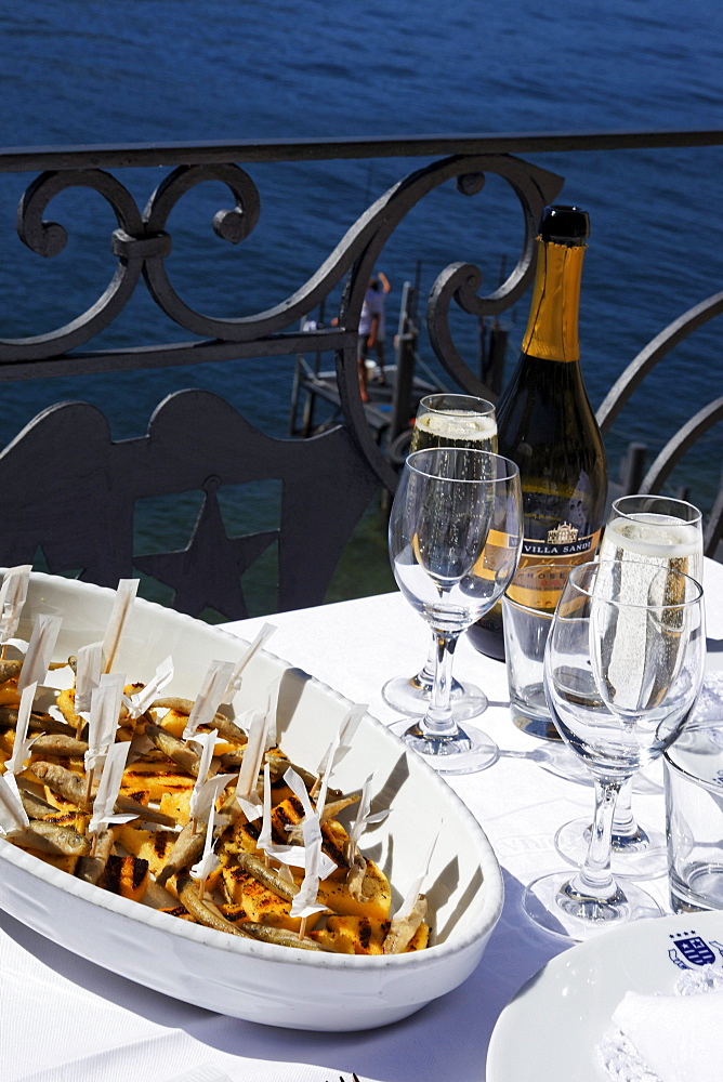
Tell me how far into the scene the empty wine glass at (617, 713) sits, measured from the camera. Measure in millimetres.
~865 mm

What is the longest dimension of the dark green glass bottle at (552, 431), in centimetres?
~29.9 cm

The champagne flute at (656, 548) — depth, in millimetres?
~958 mm

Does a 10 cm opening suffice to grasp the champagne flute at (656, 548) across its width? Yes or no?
yes

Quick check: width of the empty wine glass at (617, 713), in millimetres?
~65 mm

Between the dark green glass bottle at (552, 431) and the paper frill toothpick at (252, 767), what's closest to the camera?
the paper frill toothpick

